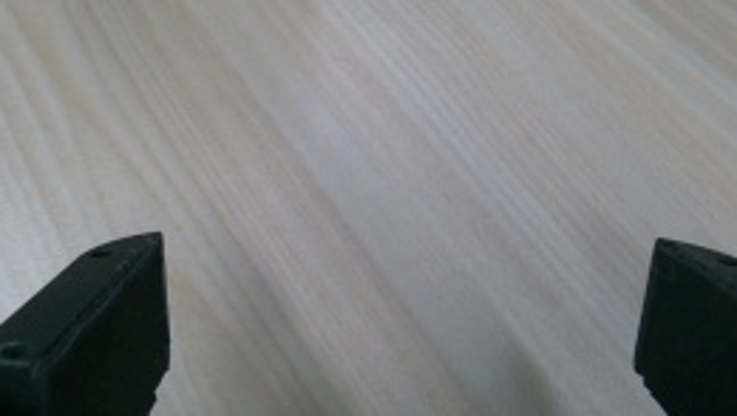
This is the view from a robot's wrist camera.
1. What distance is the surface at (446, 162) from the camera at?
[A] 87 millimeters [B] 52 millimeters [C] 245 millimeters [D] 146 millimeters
D
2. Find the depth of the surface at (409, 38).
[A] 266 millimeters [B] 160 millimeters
B
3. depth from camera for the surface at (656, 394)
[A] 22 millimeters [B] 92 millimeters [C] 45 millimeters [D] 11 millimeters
B
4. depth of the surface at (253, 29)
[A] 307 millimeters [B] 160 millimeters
B
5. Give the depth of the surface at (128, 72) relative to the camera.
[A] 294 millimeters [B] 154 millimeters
B
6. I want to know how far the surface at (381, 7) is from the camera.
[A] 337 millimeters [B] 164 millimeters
B
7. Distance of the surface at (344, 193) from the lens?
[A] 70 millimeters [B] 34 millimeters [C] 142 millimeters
C
